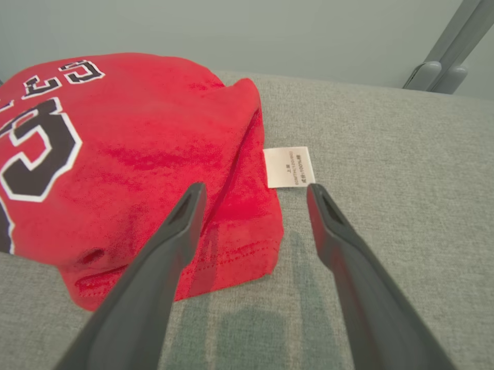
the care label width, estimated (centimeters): 2.9
